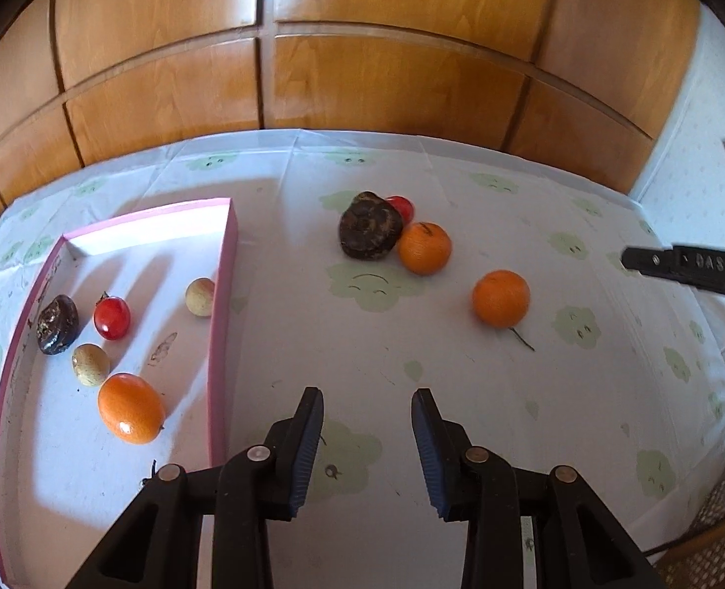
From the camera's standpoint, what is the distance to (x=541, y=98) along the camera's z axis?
35.4 centimetres

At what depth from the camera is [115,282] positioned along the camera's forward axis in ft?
0.602

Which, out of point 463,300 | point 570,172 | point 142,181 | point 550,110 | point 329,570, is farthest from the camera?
point 570,172

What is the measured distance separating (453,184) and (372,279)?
0.607ft

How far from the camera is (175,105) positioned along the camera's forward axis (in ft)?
1.085

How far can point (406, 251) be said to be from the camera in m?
0.213

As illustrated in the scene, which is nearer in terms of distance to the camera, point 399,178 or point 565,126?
point 399,178

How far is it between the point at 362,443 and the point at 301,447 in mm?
74

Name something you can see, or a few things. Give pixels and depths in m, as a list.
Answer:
- round orange tangerine (500,299): 0.182 m

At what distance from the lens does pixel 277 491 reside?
64 millimetres

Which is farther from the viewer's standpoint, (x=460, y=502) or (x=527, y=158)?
(x=527, y=158)

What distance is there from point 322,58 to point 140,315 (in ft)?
1.251

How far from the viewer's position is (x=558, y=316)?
21.8cm

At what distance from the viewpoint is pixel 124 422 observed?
103 mm

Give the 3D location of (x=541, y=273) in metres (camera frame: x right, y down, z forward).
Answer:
(0.167, -0.022, 0.249)

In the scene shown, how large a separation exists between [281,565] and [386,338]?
0.146 m

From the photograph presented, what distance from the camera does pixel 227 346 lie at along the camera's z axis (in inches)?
6.65

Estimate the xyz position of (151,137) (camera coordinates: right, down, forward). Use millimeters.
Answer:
(-344, -264, 360)
